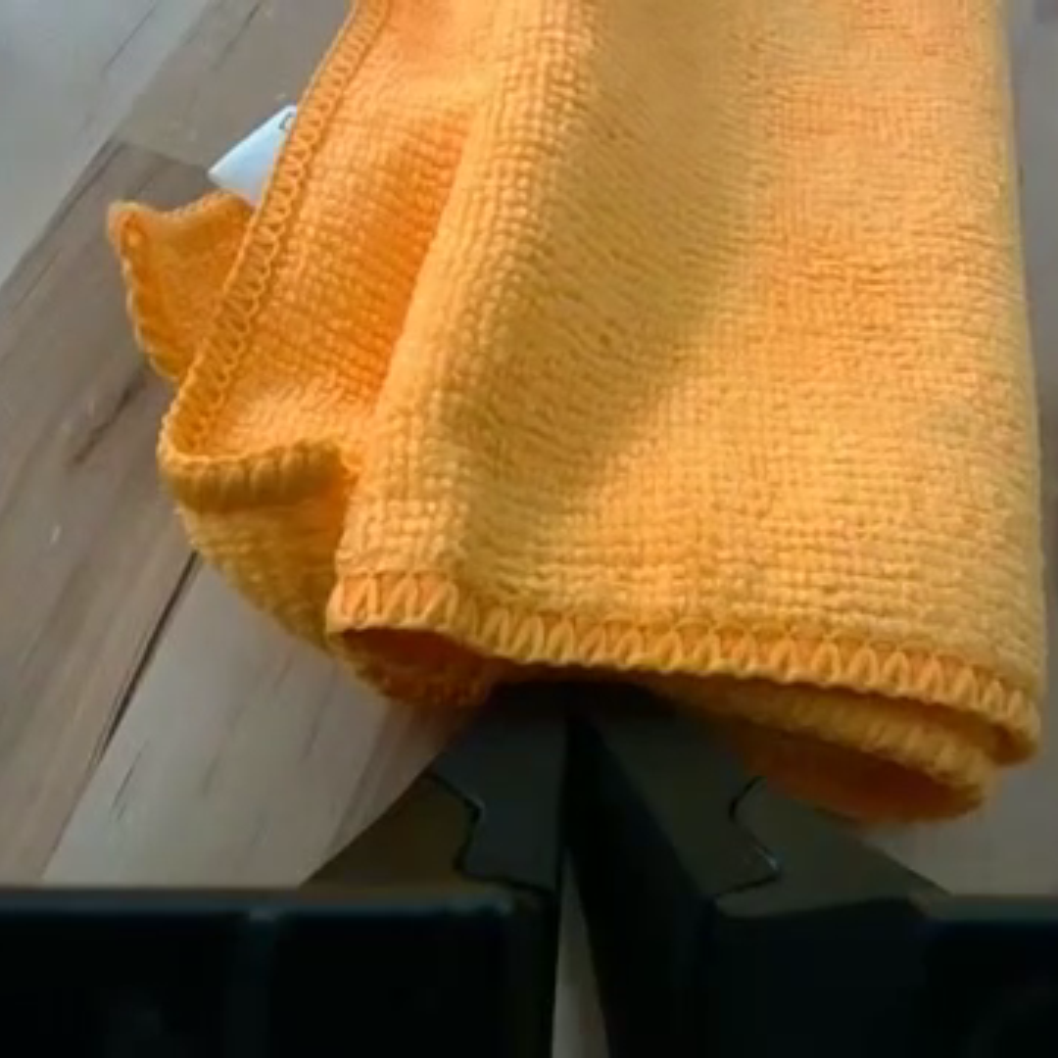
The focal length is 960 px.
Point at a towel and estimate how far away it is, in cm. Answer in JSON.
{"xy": [592, 339], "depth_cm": 9.7}
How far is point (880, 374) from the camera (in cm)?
9.9
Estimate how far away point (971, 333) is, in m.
0.10
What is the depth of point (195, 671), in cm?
11.2
